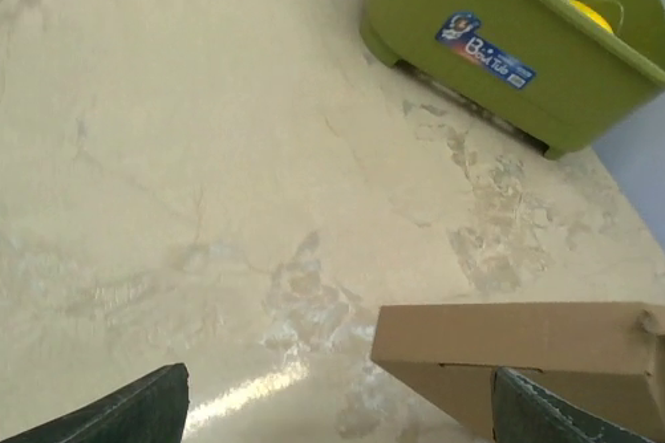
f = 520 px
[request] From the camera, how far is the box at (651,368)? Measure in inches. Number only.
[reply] 7.7
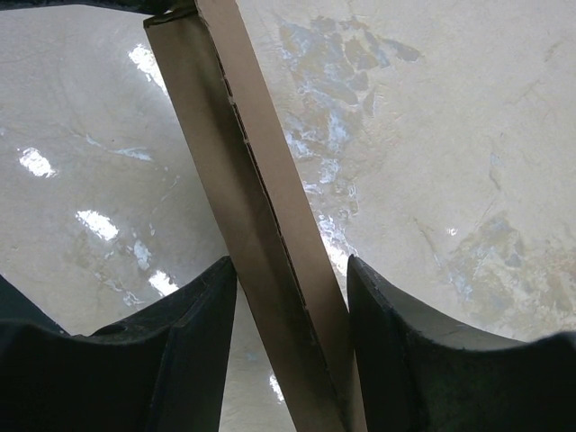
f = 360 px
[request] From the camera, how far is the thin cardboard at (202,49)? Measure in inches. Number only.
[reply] 5.0
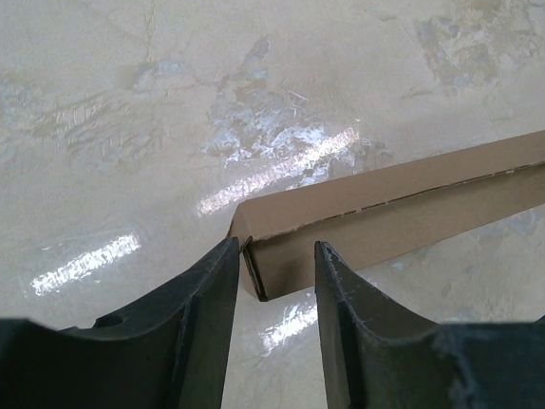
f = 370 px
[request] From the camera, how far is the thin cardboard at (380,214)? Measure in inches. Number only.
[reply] 7.3
